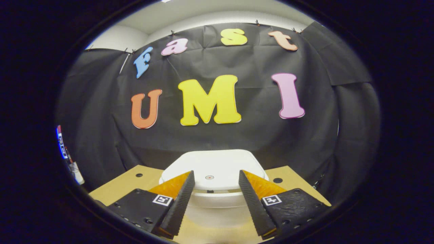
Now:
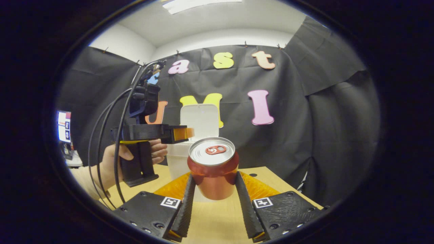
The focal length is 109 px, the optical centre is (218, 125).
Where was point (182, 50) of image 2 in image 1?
[178, 30]
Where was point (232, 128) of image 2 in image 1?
[252, 122]
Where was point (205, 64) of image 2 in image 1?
[209, 41]
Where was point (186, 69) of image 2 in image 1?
[184, 48]
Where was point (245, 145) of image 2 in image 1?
[270, 144]
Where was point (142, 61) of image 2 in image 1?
[131, 48]
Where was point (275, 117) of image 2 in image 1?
[305, 109]
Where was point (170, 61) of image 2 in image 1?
[163, 42]
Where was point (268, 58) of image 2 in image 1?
[287, 39]
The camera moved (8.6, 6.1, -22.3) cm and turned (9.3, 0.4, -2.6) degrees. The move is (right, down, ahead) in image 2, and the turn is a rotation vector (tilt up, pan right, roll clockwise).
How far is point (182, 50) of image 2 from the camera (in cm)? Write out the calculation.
Match in image 1: (178, 30)
Lens distortion: too large to triangulate
Depth by eye: about 101.7 cm
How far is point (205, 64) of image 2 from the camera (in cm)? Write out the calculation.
Match in image 1: (209, 41)
Lens distortion: too large to triangulate
Depth by eye: about 89.0 cm
